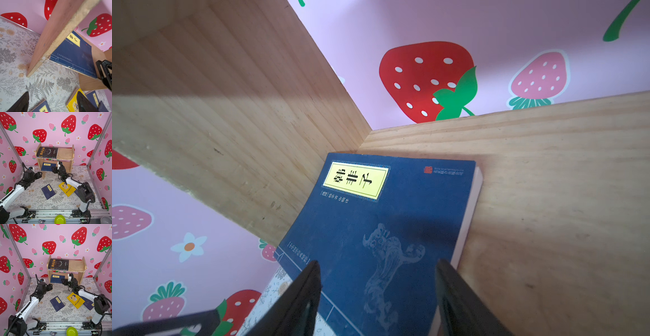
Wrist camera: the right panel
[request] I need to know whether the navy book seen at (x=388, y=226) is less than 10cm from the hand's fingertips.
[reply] yes
